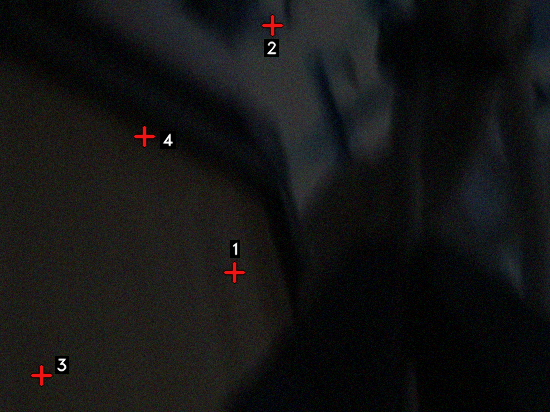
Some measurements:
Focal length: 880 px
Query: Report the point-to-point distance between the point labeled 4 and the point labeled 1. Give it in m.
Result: 0.118
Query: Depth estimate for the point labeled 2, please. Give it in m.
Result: 3.593
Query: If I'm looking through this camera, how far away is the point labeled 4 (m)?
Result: 0.645
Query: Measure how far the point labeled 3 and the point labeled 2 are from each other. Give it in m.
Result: 3.254
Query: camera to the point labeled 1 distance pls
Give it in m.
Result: 0.639
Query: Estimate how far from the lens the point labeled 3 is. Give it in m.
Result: 0.449
